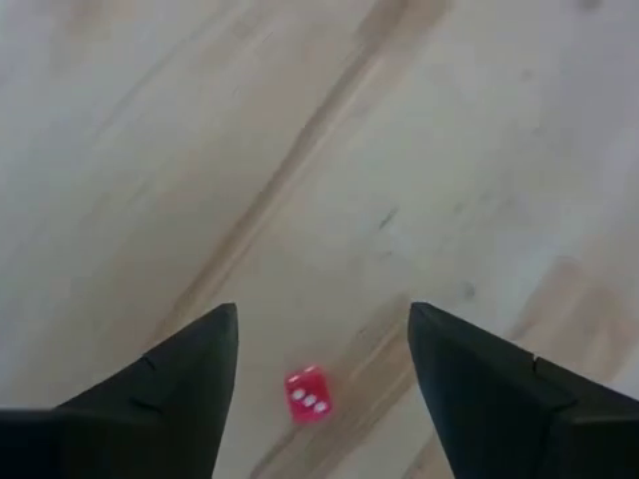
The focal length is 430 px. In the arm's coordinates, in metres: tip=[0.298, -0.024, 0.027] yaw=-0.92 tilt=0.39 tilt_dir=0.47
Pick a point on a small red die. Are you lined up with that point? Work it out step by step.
Small red die: at (308, 398)
Going straight down, the gripper lands at: (306, 301)
Offset right in the picture ≈ 0.000 m
Offset up in the picture ≈ -0.034 m
Picture right, in the arm's axes = (cos(yaw), sin(yaw)) = (cos(-0.92), sin(-0.92)) = (0.606, -0.796)
Picture up, in the arm's axes = (-sin(yaw), cos(yaw)) = (0.796, 0.606)
Move = offset right * picture right + offset up * picture up = 0.000 * (0.606, -0.796) + (-0.034) * (0.796, 0.606) = (-0.027, -0.021) m
New position = tip + move = (0.298, -0.024) + (-0.027, -0.021) = (0.271, -0.045) m
Length of the move = sqrt((-0.027)^2 + (-0.021)^2) = 0.034 m
Lined up (within 0.02 m)? 0.034 >= 0.02, so no
